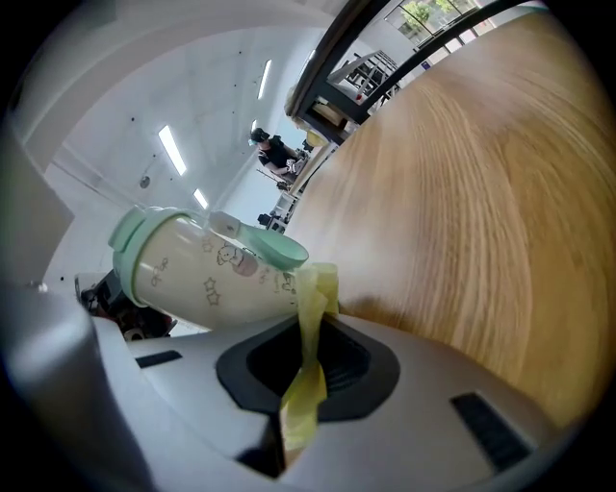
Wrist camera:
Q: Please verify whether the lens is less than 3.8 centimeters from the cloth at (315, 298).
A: No
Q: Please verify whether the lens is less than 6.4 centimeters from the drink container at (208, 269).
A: No
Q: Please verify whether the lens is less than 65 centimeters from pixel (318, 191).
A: Yes
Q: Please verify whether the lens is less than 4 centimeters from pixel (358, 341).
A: No
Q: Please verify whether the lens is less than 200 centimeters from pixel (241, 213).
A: No
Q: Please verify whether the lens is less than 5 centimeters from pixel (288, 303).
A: No
